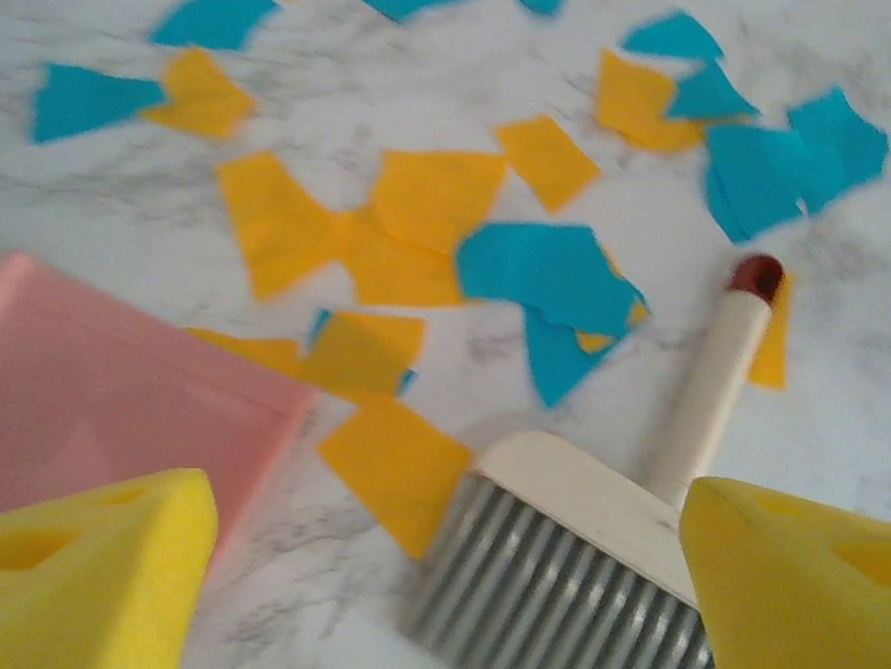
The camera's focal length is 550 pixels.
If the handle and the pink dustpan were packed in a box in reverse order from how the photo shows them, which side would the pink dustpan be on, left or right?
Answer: Right.
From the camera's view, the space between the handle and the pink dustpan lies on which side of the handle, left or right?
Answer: Left.
